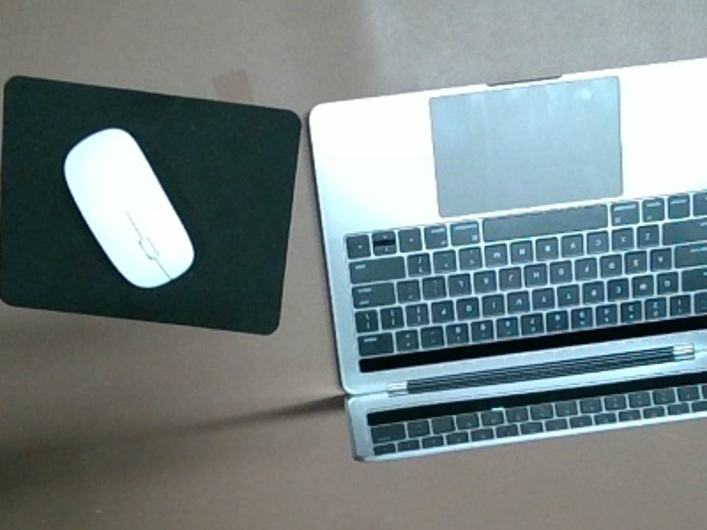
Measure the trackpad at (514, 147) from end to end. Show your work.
Real size: about 13.3 cm
Opposite edges: (435, 156), (619, 136)
Size in pixels = sqrt((619 - 435)^2 + (156 - 136)^2) = 185 px
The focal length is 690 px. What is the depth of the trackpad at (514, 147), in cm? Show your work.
Depth = focal length * real size / size in pixels = 690 * 13.3 / 185 = 49.6 cm
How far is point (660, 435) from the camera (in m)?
0.538
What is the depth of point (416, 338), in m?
0.511
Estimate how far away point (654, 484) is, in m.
0.547
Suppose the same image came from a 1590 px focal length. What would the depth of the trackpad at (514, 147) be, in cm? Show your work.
Depth = focal length * real size / size in pixels = 1590 * 13.3 / 185 = 114.3 cm
